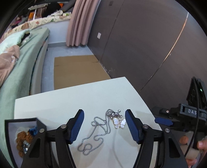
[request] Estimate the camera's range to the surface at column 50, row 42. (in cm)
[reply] The surface at column 50, row 42 sits about 106 centimetres away.
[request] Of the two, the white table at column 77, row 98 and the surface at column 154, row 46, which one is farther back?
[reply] The surface at column 154, row 46 lies farther out.
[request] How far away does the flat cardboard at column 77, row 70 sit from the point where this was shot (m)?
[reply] Roughly 0.93 metres from the viewpoint.
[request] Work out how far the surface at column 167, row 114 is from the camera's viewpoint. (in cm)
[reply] 11 centimetres or so.
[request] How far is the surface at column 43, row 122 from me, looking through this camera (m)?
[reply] It's about 0.14 metres away.
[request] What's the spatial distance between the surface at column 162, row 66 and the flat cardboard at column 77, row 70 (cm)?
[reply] approx 90 centimetres
